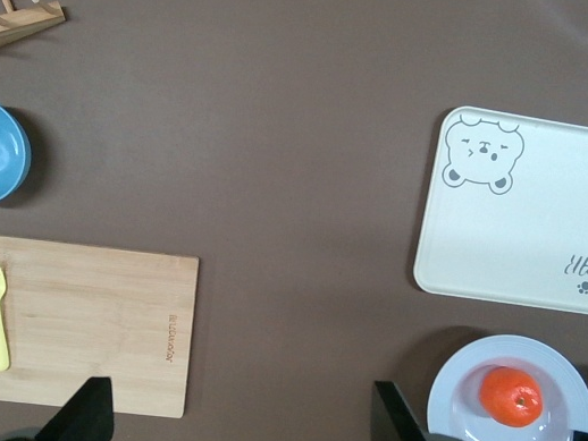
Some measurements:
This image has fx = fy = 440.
Input: depth from camera for the orange
In centimeters, please. Tell me briefly.
Output: It's 62.0 centimeters away.
Input: How far does pixel x=255, y=197 lie from the point of view of this shot? In centimeters, please. Tell me briefly.
Output: Pixel x=255, y=197 sits about 61.3 centimeters away.
Input: distance camera pixel x=286, y=311
In centimeters, please. Tell me briefly.
Output: 63.2 centimeters or so.
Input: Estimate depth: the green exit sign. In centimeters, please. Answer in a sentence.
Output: I can't answer that: there isn't a green exit sign in the photo.
Input: Does the photo show a plate?
Output: yes
